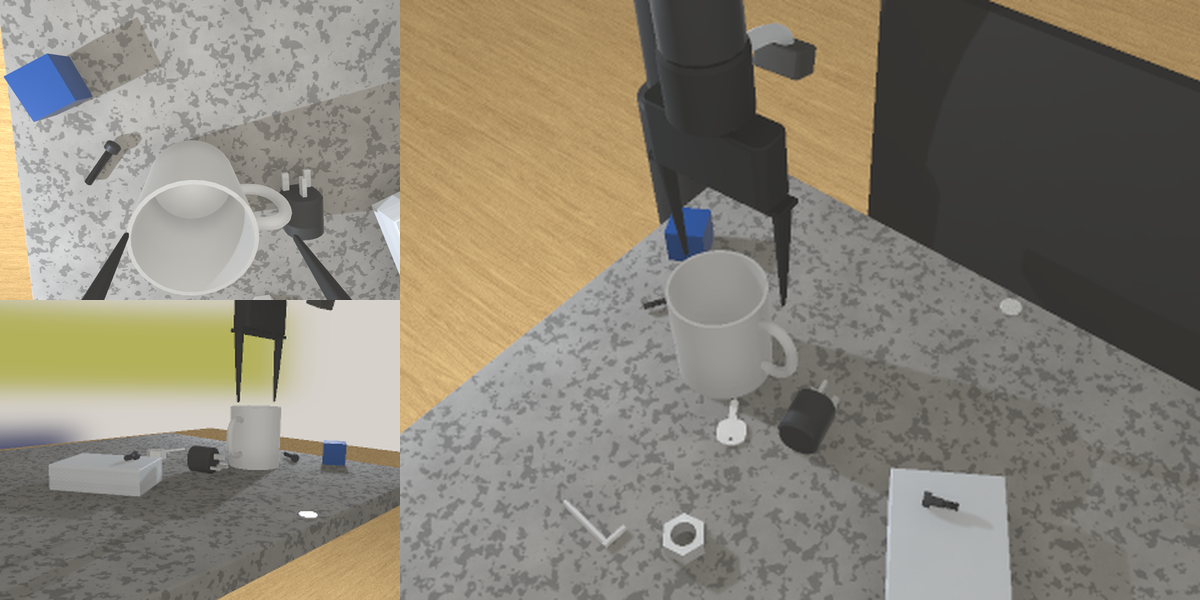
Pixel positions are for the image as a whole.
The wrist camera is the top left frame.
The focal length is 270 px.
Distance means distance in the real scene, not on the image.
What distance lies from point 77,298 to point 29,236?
9.4 centimetres

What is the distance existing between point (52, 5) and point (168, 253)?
0.764 feet

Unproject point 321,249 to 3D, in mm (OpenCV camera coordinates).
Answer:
(140, 114, 307)

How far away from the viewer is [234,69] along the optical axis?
0.817 ft

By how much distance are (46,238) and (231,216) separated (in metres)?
0.204

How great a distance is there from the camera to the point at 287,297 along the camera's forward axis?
12.75 inches

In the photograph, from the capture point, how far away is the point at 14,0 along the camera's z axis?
0.744 ft

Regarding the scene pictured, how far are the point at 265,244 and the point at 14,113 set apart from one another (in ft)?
0.954

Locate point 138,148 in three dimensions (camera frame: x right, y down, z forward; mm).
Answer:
(-61, -1, 266)

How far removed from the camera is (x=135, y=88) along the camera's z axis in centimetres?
25.0

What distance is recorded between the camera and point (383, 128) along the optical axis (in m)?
0.270

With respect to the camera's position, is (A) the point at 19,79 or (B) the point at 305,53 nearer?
(A) the point at 19,79

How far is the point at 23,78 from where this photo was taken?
0.678 ft

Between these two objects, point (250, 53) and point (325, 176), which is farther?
point (325, 176)

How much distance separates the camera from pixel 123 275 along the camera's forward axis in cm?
30.6

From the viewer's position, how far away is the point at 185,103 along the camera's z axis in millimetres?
256

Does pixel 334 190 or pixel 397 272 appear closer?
pixel 334 190
